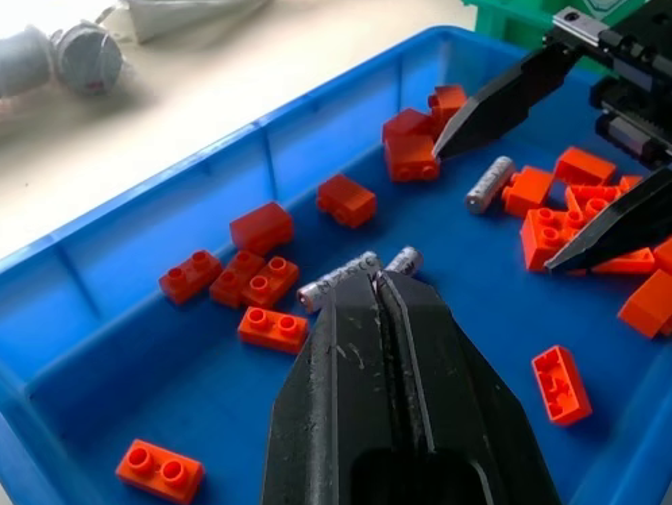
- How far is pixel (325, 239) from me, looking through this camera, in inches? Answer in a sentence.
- In camera coordinates, pixel (325, 239) has a depth of 12 inches.
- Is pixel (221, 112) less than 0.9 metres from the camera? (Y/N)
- Y
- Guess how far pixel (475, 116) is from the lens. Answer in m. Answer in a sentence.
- Pixel (475, 116) is at a depth of 0.26 metres.
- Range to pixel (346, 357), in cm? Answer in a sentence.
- Seen from the camera, pixel (346, 357) lies at a depth of 7 centimetres.
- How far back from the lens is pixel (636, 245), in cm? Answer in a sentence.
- From the lens, pixel (636, 245) is about 21 centimetres away.
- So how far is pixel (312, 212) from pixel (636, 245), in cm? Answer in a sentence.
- The segment joining pixel (312, 212) and pixel (636, 245) has a length of 16 centimetres.
